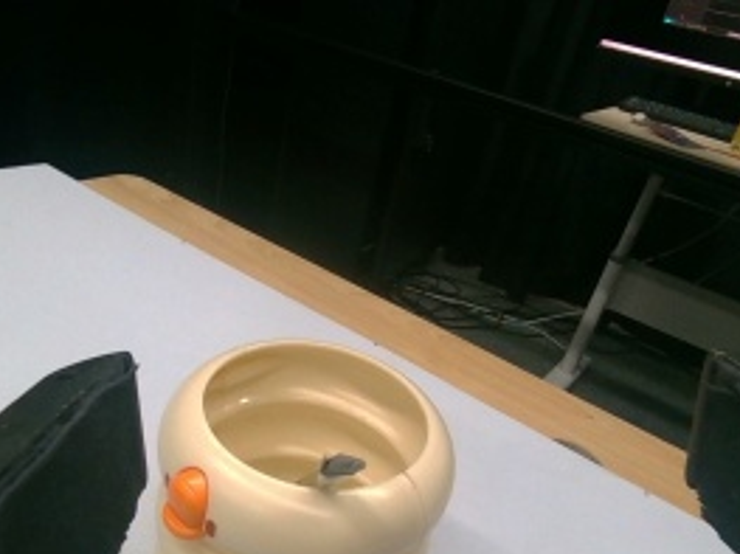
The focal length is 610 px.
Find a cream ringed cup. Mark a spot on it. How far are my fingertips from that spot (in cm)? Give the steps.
Where the fingertips would meet: at (406, 384), depth ≈ 11.2 cm
Cream ringed cup: at (305, 493), depth ≈ 18.0 cm
Ahead = object depth - fingertip depth = 18.0 - 11.2 = 6.8 cm
Right of the fingertips ≈ -2.4 cm
Down from the fingertips ≈ 3.7 cm
Distance = √(ahead² + right² + down²) = √(6.8² + (-2.4)² + 3.7²) = 8.1 cm
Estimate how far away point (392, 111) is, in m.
1.500
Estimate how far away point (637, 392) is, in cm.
182.5
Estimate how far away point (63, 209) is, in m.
0.516
